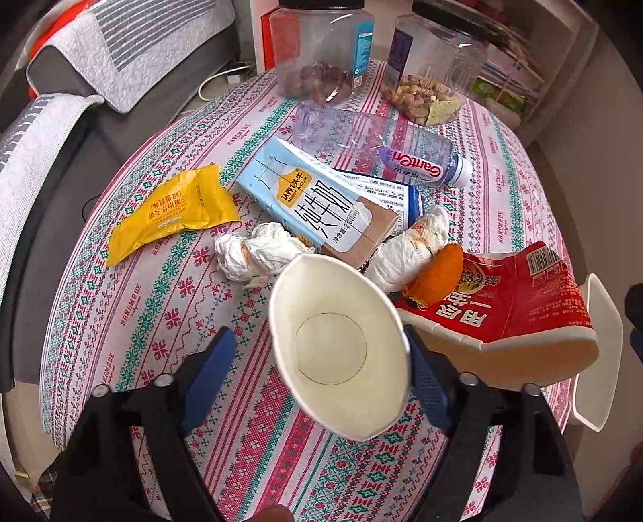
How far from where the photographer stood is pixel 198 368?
3.00 inches

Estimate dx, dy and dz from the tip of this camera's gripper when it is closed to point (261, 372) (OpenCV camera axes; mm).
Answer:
(-39, 41, 32)

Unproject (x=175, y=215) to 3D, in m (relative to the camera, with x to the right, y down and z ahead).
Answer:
(-0.128, -0.046, 0.197)

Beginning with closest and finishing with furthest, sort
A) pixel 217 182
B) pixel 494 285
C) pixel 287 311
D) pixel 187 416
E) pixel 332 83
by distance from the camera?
pixel 187 416, pixel 287 311, pixel 494 285, pixel 217 182, pixel 332 83

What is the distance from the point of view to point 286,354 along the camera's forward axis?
0.324 feet

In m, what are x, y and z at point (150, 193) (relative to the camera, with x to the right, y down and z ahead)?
(-0.178, -0.077, 0.213)

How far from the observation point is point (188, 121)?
0.885ft

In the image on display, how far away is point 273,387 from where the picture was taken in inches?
6.30

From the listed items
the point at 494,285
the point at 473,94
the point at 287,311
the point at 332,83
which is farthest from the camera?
the point at 473,94

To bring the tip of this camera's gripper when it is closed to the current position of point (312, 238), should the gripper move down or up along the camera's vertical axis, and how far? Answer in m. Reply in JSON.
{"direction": "up", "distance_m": 0.053}

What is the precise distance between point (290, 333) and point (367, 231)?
0.275ft

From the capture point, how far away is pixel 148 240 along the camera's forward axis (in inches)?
6.61

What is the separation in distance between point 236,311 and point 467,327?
6.15 inches

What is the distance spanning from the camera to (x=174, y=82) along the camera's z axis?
494mm

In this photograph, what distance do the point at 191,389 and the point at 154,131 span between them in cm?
74.3

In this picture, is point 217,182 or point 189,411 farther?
point 217,182

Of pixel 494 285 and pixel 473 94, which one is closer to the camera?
pixel 494 285

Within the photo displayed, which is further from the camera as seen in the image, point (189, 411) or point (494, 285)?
point (494, 285)

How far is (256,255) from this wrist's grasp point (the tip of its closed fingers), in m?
0.060

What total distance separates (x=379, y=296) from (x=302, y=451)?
13.3 cm

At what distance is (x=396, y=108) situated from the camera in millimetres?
272

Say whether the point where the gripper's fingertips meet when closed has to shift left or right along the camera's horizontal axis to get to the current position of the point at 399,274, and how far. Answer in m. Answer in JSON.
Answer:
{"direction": "right", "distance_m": 0.055}

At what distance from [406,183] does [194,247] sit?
20.5 centimetres

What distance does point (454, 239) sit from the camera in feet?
0.673

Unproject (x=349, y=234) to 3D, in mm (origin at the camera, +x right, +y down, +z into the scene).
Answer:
(21, -20, 158)

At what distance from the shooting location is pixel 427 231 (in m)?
0.159

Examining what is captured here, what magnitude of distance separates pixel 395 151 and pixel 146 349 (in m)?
0.271
